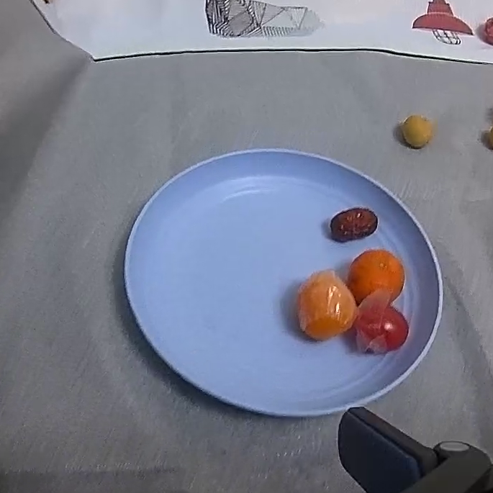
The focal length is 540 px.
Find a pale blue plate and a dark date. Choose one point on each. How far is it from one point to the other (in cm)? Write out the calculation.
Pale blue plate: at (219, 270), depth ≈ 34.2 cm
Dark date: at (354, 224), depth ≈ 34.6 cm
Difference across the image ≈ 9.8 cm
Depth difference = 34.6 − 34.2 = 0.4 cm
Total distance = √(difference across the image² + depth difference²) = √(9.8² + 0.4²) = 9.8 cm
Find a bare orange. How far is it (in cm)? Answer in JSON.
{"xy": [378, 275], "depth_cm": 30.9}
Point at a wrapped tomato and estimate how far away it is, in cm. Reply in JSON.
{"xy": [381, 331], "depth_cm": 29.2}
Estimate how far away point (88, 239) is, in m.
0.363
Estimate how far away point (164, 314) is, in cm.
32.0
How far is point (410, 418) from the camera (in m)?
0.280
